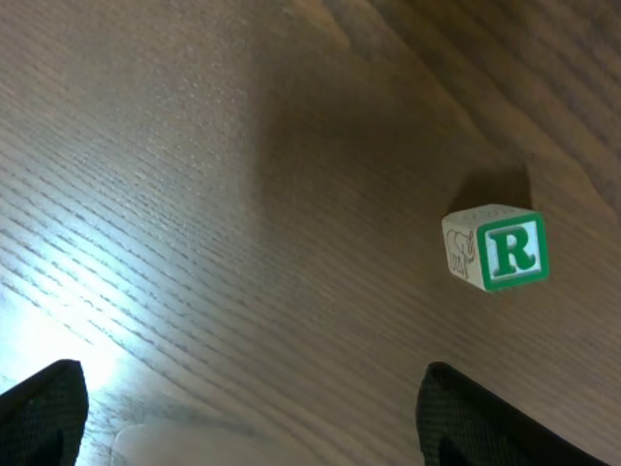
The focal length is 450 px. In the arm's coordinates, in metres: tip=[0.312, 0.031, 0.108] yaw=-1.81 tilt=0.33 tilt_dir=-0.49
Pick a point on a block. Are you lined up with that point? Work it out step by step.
Block: at (493, 233)
Going straight down, the gripper lands at: (225, 263)
Gap right in the image ≈ 0.111 m
Gap up in the image ≈ 0.019 m
Image right, in the arm's axes = (cos(yaw), sin(yaw)) = (cos(-1.81), sin(-1.81)) = (-0.237, -0.972)
Image up, in the arm's axes = (-sin(yaw), cos(yaw)) = (0.972, -0.237)
Move = gap right * image right + gap up * image up = 0.111 * (-0.237, -0.972) + 0.019 * (0.972, -0.237) = (-0.008, -0.112) m
Target = tip + move = (0.312, 0.031) + (-0.008, -0.112) = (0.304, -0.081) m
Distance to move = sqrt((-0.008)^2 + (-0.112)^2) = 0.112 m
Lined up (within 0.02 m)? 0.112 >= 0.02, so no
